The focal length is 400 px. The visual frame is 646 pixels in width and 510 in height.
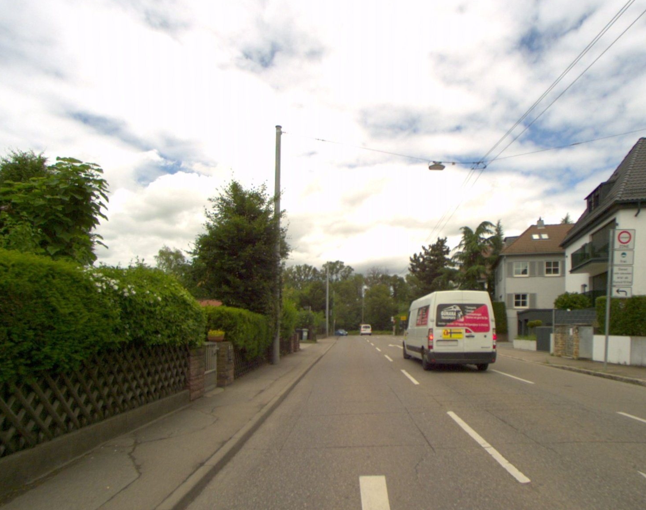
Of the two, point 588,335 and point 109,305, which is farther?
point 588,335

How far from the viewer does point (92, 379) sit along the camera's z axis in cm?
455

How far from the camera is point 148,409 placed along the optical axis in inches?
225

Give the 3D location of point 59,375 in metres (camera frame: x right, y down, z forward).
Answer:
(-2.47, 1.15, 3.82)

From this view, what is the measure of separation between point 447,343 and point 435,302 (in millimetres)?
1210

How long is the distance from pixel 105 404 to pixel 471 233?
42.4 meters

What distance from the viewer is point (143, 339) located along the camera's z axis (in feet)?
17.3

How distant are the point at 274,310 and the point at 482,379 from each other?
6.84 m

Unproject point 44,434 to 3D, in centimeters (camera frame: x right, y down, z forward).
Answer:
(-265, 172, 378)

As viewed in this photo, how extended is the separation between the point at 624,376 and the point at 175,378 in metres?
11.0

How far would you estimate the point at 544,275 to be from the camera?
1399 inches

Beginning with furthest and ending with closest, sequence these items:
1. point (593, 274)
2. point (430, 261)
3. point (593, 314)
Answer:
point (430, 261)
point (593, 274)
point (593, 314)

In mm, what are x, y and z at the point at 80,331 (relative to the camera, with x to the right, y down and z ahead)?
(-2388, 781, 4076)

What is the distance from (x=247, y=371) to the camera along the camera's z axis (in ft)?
36.4

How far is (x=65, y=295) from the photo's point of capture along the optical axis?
157 inches

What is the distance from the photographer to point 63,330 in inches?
150

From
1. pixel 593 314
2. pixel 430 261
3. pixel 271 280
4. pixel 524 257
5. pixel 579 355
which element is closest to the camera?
pixel 271 280

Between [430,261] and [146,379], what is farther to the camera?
[430,261]

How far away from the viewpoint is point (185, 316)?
6710mm

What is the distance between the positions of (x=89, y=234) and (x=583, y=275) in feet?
90.2

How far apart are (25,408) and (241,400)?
15.7ft

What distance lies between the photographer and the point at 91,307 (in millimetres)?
4350
